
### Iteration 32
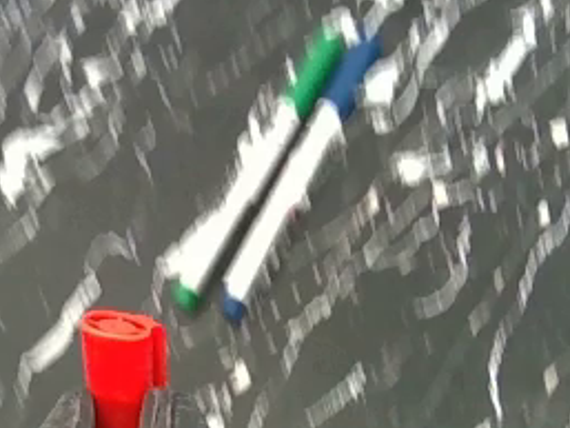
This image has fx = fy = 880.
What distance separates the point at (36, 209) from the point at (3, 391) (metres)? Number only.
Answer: 0.097
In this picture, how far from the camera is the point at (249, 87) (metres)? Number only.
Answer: 0.422
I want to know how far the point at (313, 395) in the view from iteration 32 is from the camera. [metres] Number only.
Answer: 0.326
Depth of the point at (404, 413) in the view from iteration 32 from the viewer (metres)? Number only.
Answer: 0.311

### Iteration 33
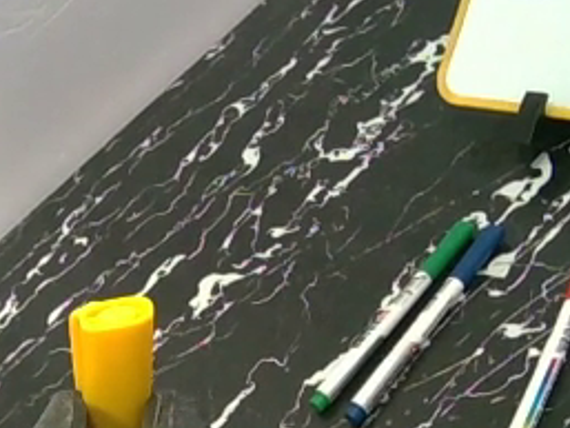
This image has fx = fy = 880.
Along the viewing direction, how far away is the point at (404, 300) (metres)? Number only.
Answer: 0.493
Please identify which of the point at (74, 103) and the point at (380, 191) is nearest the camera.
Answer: point at (380, 191)
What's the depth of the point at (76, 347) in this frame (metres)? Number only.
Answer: 0.136

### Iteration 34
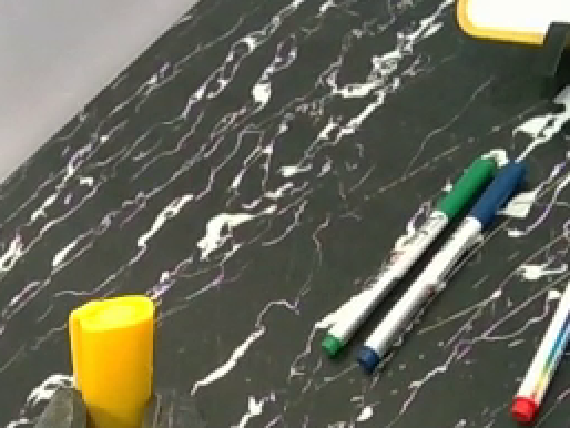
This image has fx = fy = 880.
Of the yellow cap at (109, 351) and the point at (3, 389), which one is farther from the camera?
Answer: point at (3, 389)
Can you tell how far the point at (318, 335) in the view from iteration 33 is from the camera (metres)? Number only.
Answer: 0.510
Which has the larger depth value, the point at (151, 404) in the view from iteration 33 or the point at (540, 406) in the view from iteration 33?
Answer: point at (540, 406) in the view from iteration 33
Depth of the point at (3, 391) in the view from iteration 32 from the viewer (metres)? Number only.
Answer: 0.374
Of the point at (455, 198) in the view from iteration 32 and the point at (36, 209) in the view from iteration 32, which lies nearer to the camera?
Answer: point at (455, 198) in the view from iteration 32
